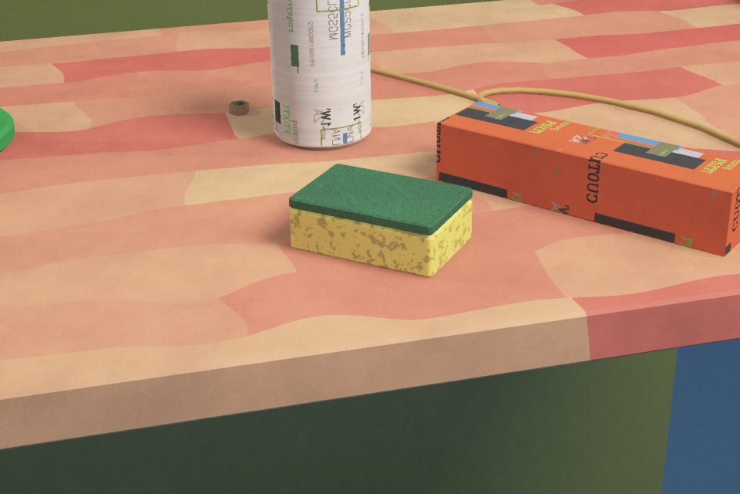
Guess how far the box at (x=594, y=174) is from the lens. A rough figure will do. Reply in plain English.
Somewhere near 0.69 m.
Camera distance of the nut at (x=239, y=107)? A rough figure will do. Reply in plain English.
Around 0.87 m.
depth of the sponge at (x=381, y=219)
A rough figure will do. Reply in plain English.
Roughly 0.64 m.
Find the distance between point (x=391, y=288) and the nut at (x=239, y=107). A rough figure will do. Reply in plain English.
The distance is about 0.28 m.
